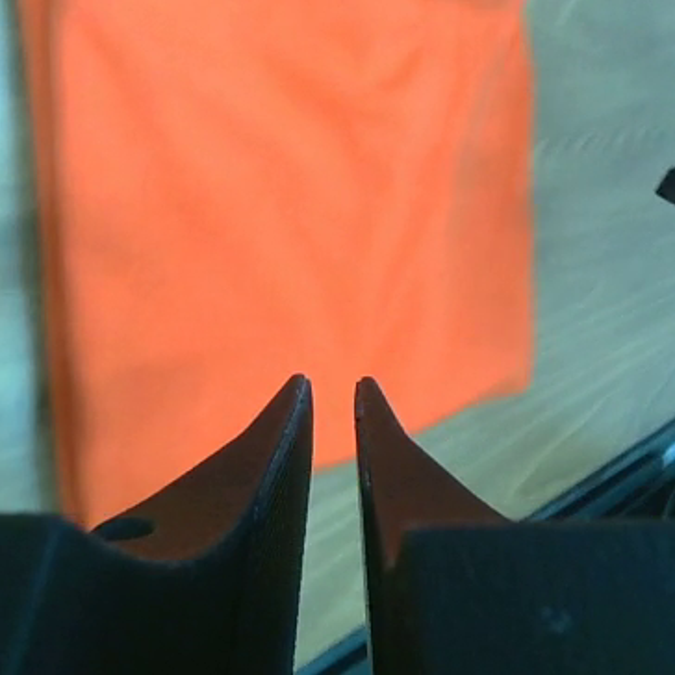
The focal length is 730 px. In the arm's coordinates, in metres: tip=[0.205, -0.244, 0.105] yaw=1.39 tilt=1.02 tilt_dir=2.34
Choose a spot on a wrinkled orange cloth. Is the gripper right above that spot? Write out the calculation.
Wrinkled orange cloth: pixel (279, 78)
Going straight down, the gripper lands at: (138, 343)
Gap right in the image ≈ 0.057 m
Gap up in the image ≈ 0.084 m
Image right, in the arm's axes = (cos(yaw), sin(yaw)) = (cos(1.39), sin(1.39)) = (0.180, 0.984)
Image up, in the arm's axes = (-sin(yaw), cos(yaw)) = (-0.984, 0.180)
Move = gap right × image right + gap up × image up = 0.057 × (0.180, 0.984) + 0.084 × (-0.984, 0.180) = (-0.072, 0.071) m
Goal = tip + move = (0.205, -0.244) + (-0.072, 0.071) = (0.133, -0.173) m
Length of the move = √((-0.072)² + 0.071²) = 0.101 m
Lined up (within 0.02 m)? 0.101 ≥ 0.02, so no
